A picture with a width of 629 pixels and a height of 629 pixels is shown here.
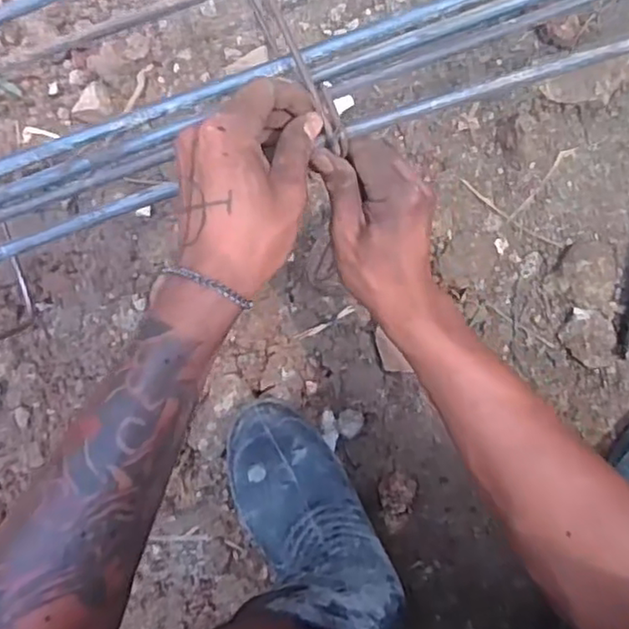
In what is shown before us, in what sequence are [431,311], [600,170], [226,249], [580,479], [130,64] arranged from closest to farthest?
[226,249]
[580,479]
[431,311]
[600,170]
[130,64]

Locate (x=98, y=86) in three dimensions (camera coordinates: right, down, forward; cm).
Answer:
(-21.2, -22.9, 65.0)

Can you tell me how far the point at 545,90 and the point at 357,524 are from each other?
423mm

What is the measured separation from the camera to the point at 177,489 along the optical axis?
2.185ft

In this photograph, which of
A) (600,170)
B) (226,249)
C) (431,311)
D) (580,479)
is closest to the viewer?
(226,249)

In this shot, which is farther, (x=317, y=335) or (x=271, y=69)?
(x=317, y=335)

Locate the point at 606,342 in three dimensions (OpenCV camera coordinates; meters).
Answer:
(0.267, 0.025, 0.575)

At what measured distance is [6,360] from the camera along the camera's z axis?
701 mm

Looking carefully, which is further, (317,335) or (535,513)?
(317,335)

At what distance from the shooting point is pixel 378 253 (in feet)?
1.278

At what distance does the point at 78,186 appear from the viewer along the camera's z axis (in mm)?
420

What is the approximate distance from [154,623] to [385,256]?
480mm

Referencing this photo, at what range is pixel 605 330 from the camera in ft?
1.878

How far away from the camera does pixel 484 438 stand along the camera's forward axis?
0.386m

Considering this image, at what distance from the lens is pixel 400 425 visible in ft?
2.063

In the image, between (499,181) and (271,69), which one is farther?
(499,181)

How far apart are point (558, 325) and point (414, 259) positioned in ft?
0.831

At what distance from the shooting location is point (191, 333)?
0.325 metres

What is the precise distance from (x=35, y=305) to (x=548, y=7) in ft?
1.810

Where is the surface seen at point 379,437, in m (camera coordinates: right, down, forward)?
(0.065, 0.116, 0.634)

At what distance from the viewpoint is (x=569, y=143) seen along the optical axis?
0.562 metres

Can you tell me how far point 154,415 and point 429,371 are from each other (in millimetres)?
166

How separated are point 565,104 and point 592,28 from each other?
73 mm
